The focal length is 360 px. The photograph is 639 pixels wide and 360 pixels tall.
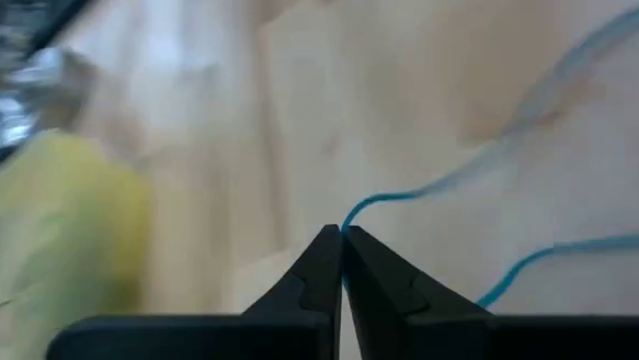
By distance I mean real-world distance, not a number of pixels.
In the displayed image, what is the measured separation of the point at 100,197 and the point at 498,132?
0.22 meters

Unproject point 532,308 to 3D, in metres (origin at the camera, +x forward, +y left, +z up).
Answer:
(0.115, -0.068, -0.041)

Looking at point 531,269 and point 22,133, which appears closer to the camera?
point 531,269

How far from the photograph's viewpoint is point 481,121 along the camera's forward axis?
0.14m

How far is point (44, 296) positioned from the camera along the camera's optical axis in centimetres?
17.0

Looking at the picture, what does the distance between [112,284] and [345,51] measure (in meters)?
0.19

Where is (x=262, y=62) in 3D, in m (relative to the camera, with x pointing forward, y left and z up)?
(0.232, 0.038, 0.077)

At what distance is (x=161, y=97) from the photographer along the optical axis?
28.8cm

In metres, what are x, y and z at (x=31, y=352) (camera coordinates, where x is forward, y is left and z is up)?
(0.158, 0.132, -0.079)

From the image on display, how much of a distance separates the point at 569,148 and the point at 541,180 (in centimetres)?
1.4

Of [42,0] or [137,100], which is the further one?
[42,0]

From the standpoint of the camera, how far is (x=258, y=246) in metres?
0.18

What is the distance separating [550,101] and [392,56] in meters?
0.07

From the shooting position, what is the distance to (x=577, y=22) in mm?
136

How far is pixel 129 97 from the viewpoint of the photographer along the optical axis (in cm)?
32.0

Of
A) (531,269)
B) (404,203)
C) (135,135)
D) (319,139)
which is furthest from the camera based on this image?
(135,135)

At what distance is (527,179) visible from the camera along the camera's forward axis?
128 millimetres

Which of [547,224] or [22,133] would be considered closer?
[547,224]

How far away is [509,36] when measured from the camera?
0.488 feet

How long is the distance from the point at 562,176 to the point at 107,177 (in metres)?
0.25

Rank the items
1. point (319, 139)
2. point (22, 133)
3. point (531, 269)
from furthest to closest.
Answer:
1. point (22, 133)
2. point (319, 139)
3. point (531, 269)

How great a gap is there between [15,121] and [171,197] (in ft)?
0.89

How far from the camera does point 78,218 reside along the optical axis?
199mm
